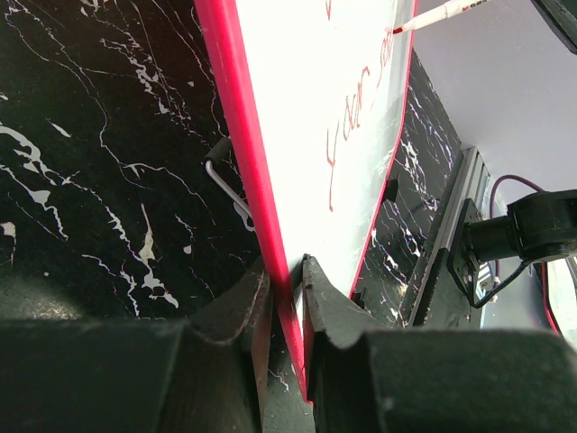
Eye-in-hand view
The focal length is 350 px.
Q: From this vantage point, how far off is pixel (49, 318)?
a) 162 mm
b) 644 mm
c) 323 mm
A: a
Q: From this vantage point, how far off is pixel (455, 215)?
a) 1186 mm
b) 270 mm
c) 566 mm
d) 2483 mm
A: c
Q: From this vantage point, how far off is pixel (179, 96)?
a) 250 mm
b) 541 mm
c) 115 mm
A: a
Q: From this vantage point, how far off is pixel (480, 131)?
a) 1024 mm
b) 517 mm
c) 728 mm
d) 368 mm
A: c
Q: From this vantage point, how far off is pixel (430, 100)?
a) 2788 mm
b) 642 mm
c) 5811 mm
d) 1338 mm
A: b
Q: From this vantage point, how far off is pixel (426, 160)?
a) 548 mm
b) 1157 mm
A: a
